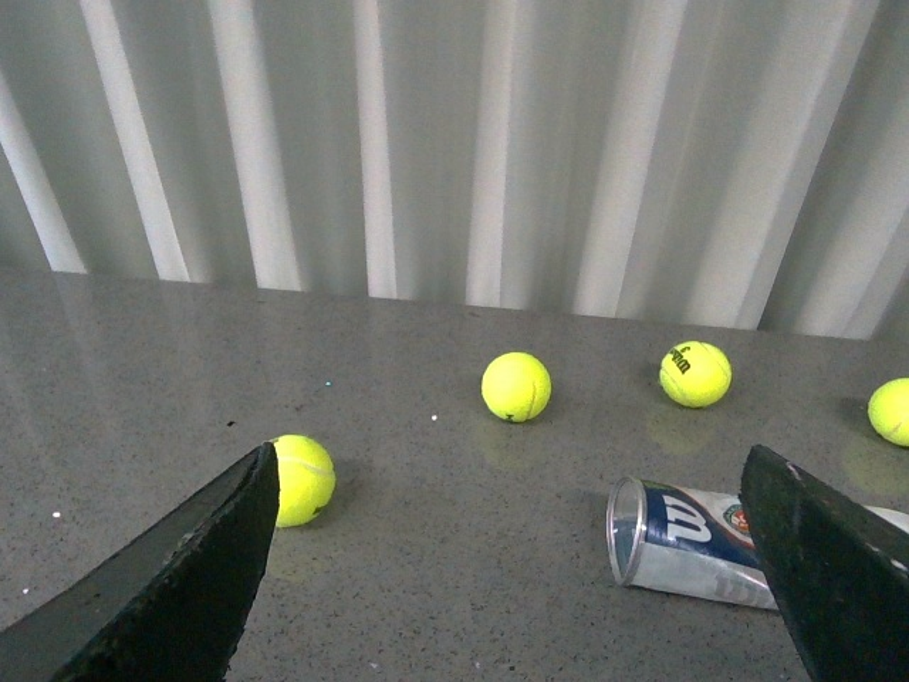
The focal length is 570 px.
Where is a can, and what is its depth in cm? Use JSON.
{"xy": [679, 540], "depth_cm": 35.9}
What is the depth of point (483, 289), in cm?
75.9
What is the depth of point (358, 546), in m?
0.42
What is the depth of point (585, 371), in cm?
64.5
